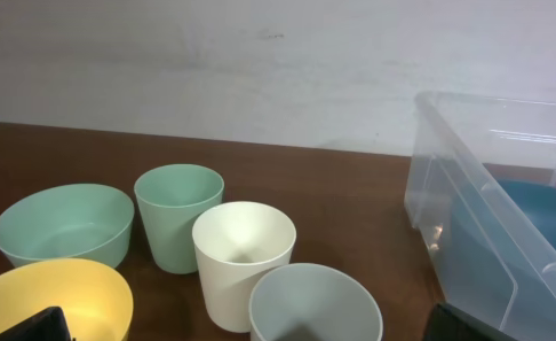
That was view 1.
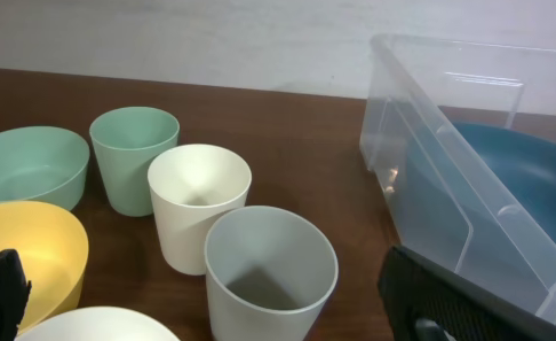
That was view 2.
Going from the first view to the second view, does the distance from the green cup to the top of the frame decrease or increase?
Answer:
decrease
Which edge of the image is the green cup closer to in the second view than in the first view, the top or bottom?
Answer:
top
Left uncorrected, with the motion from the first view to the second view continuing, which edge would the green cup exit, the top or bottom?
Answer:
top
